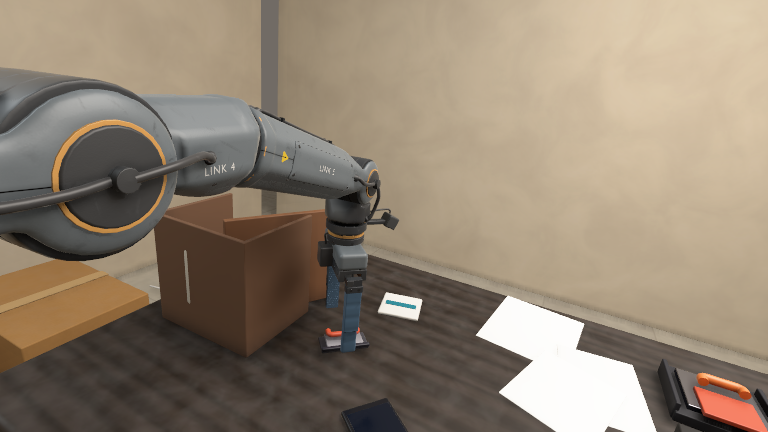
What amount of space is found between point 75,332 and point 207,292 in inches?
38.68

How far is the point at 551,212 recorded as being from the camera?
2.380 m

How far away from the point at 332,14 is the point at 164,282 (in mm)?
2476

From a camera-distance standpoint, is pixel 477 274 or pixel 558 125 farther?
pixel 477 274

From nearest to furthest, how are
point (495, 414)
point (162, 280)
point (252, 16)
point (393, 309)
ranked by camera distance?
point (495, 414), point (162, 280), point (393, 309), point (252, 16)

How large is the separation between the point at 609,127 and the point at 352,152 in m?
1.655

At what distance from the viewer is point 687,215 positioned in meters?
2.081

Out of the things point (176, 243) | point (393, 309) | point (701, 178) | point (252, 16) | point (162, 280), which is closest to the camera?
point (176, 243)

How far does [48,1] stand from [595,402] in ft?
7.928

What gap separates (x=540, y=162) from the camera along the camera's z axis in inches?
92.01

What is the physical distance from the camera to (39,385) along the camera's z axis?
58.4cm

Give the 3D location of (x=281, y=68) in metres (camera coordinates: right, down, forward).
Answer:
(-0.786, -1.131, 2.983)

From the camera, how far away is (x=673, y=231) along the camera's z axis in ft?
6.977

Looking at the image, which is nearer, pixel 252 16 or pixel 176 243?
pixel 176 243

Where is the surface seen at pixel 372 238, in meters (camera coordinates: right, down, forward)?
(-0.089, 0.174, 3.003)

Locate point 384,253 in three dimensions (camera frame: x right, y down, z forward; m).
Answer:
(0.004, 0.281, 2.914)

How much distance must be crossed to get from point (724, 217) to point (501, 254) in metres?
1.163

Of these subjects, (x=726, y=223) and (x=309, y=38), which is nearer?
(x=726, y=223)

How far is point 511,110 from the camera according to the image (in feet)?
7.665

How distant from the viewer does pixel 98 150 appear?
0.697 ft

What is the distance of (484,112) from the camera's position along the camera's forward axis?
2.407 meters

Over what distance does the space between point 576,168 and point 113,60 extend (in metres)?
2.549

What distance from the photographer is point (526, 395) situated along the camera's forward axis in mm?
660
